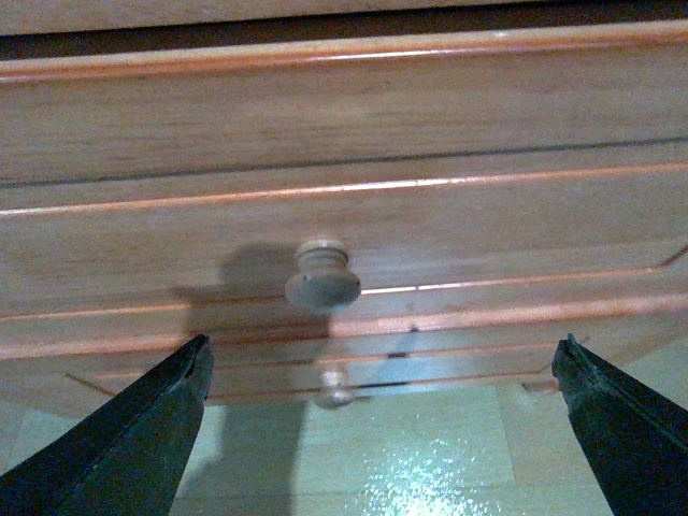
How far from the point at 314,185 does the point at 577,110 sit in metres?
0.057

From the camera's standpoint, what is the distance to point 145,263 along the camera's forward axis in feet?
0.398

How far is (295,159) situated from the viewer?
9.2 centimetres

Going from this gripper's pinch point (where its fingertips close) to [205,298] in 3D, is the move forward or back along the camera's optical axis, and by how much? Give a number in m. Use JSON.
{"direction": "forward", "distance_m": 0.043}

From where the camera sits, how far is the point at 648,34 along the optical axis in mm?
73

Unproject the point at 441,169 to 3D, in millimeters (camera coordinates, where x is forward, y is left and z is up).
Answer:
(97, -22, 22)

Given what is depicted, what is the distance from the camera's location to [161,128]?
0.083 meters

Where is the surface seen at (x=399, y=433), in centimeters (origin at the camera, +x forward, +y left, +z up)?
(41.0, -5.3, -16.2)

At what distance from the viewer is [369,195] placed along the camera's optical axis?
0.103 m

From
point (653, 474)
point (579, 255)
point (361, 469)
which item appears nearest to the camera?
point (653, 474)

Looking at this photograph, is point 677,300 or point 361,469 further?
point 361,469

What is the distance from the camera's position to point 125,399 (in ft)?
0.249

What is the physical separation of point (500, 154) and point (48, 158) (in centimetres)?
9.5

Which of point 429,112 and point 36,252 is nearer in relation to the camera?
point 429,112

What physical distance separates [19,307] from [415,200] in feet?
0.451

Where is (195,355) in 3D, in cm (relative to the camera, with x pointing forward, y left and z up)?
(8.9, 3.1, -1.9)

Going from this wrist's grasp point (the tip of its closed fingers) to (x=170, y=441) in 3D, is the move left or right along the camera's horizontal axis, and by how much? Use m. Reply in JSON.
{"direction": "left", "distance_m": 0.042}

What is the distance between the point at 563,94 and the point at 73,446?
105 millimetres

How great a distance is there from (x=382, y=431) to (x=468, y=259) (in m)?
0.319

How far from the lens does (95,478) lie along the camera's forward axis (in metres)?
0.061

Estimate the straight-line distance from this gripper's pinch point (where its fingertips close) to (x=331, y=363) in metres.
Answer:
0.131

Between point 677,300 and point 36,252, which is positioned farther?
point 677,300

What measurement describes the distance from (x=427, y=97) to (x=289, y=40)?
27mm

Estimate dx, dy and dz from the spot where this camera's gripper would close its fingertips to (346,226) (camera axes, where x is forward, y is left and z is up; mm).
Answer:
(10, 8, 31)

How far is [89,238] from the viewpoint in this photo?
0.358 feet

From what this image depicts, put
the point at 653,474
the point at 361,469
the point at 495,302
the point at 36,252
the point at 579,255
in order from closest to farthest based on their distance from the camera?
the point at 653,474, the point at 36,252, the point at 579,255, the point at 495,302, the point at 361,469

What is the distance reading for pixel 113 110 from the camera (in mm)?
79
